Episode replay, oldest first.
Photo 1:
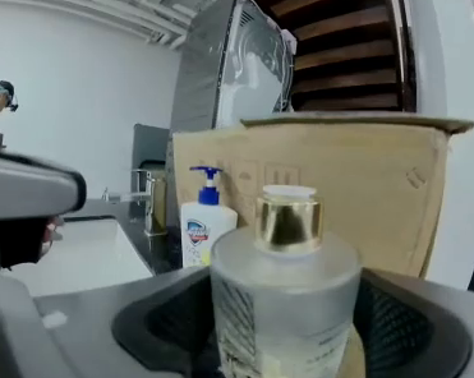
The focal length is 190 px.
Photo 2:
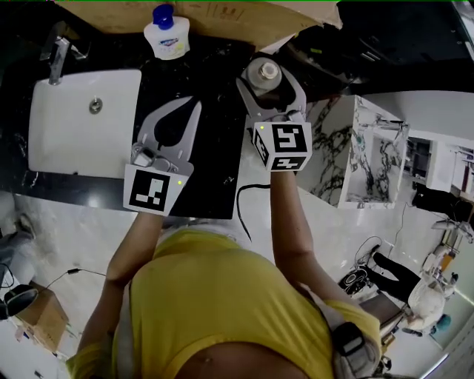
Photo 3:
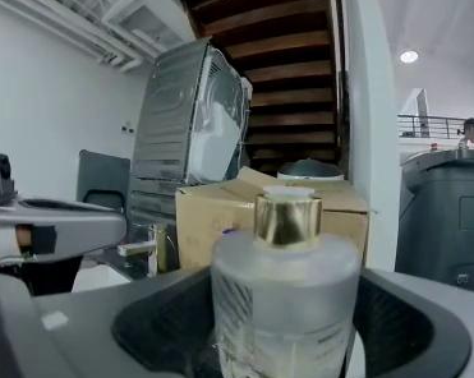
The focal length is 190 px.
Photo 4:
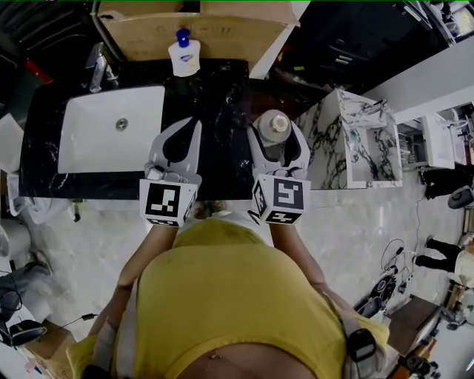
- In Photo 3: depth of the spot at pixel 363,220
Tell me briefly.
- Estimated at 0.32 metres.
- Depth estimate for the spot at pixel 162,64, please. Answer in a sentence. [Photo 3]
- It's about 1.12 metres away.
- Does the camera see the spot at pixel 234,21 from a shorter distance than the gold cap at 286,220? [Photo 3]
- No
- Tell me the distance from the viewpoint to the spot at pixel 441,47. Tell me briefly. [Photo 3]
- Close to 2.23 metres.
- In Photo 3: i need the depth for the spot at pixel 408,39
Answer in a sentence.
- It's 2.48 metres away.
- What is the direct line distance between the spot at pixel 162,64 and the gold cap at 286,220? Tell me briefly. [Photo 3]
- 1.42 metres
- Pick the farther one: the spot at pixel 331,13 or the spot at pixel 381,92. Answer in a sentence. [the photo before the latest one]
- It would be the spot at pixel 331,13.
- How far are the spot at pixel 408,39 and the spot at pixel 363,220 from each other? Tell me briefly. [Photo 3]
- Best guess: 5.32 metres.
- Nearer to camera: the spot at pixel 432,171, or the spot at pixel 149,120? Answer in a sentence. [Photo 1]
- The nearer one is the spot at pixel 432,171.
